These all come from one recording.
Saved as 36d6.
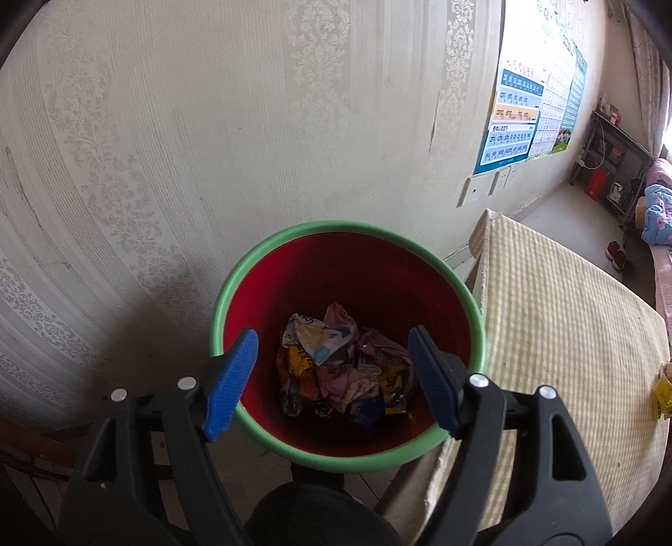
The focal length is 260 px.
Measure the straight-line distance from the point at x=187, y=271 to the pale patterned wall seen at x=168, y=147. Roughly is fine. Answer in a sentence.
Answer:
I'd say 7 inches.
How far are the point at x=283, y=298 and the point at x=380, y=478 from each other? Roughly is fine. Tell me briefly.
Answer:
21 inches
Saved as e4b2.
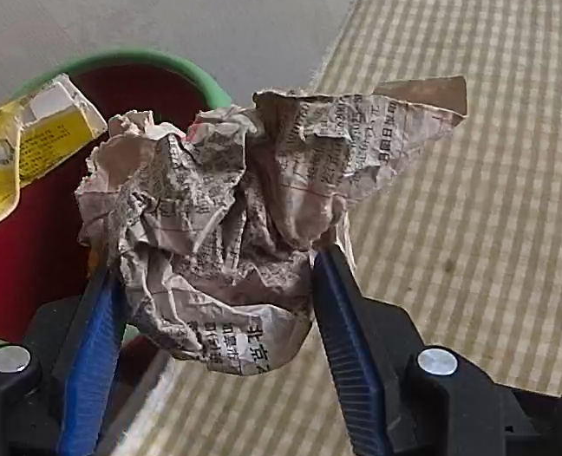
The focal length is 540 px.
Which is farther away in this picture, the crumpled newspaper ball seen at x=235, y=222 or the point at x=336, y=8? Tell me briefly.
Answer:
Looks like the point at x=336, y=8.
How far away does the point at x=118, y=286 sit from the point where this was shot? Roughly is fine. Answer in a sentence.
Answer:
Its depth is about 4 inches.
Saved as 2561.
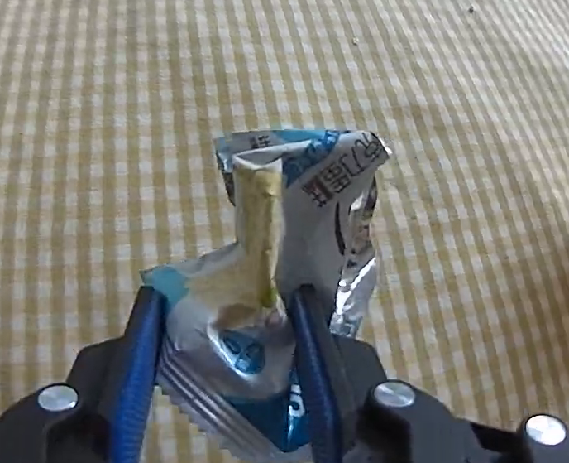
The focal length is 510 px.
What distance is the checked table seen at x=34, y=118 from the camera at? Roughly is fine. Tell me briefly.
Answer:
Looks like 8 inches.
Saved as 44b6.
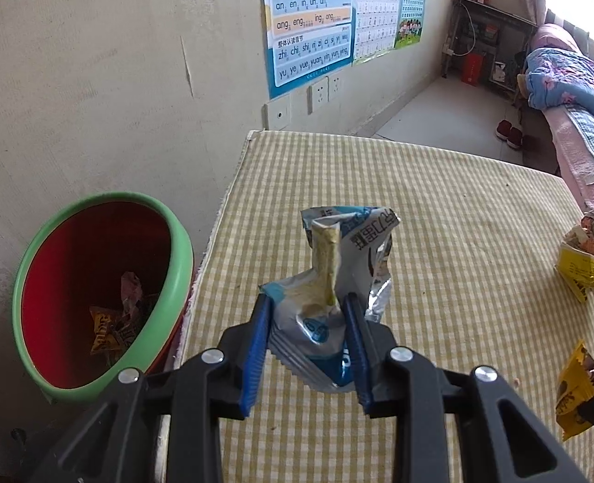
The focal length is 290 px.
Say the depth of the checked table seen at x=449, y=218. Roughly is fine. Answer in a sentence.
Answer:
Its depth is about 11 inches.
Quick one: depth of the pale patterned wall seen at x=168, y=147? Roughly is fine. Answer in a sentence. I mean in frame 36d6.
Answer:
It's roughly 8 inches from the lens.
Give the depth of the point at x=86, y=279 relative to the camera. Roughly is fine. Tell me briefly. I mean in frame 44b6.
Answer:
Close to 13 inches.
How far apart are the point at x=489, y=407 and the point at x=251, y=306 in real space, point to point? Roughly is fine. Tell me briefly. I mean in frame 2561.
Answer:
About 5 inches.
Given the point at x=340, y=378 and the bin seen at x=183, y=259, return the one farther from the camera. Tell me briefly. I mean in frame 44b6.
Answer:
The bin seen at x=183, y=259, by depth.
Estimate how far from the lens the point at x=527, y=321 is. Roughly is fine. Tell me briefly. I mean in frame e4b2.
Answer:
About 9 inches.
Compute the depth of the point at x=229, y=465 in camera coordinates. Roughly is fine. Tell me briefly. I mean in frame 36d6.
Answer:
Depth: 19 inches.
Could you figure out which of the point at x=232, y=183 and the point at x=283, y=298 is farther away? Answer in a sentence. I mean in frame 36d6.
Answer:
The point at x=283, y=298 is the farther one.
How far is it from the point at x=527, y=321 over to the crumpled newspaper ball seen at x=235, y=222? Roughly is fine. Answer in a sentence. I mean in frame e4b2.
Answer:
It comes to 7 inches.
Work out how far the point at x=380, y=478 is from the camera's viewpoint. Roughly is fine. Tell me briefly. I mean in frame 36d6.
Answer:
Maybe 18 inches.
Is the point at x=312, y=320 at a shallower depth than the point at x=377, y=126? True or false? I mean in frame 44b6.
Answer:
true
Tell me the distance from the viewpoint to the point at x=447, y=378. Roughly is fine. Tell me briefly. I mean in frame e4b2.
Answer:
Maybe 3 inches.
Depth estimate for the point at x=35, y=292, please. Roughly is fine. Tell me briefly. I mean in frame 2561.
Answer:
Roughly 7 inches from the viewpoint.
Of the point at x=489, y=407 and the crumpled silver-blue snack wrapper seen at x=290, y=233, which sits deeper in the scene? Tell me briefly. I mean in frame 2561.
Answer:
Probably the point at x=489, y=407.
